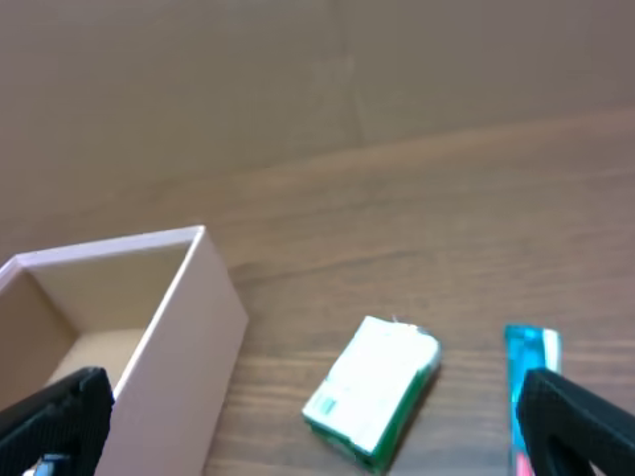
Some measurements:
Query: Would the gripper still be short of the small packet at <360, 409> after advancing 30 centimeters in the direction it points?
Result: no
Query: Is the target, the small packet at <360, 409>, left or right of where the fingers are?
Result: right
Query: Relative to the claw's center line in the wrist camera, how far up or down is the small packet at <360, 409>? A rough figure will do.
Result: down by 13 centimeters
